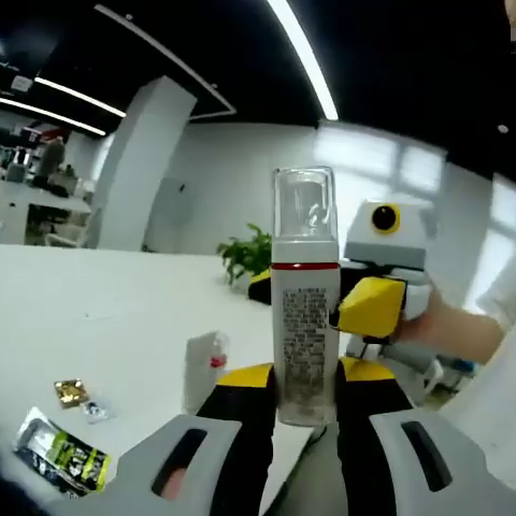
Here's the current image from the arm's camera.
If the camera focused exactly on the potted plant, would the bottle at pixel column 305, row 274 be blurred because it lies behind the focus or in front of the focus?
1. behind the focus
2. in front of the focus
2
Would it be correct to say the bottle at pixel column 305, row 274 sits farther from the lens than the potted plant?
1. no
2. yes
1
